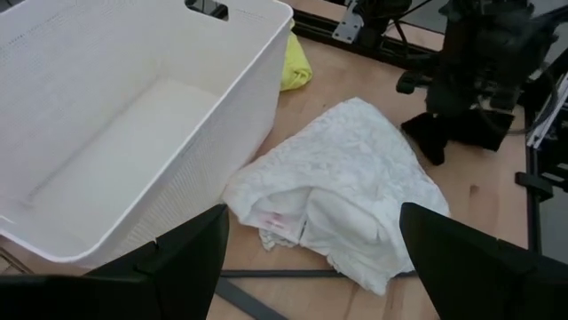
How far away does the cloth near (448, 133) sit from the point where this was shot? No need to be exact.
Somewhere near 0.54 m.
Checking: how far is pixel (233, 125) from my camera right now? No need to be exact.
Close to 0.34 m.
Please tell me whether pixel (445, 187) or pixel (281, 278) is farther from the camera.
Pixel (445, 187), it's more distant.
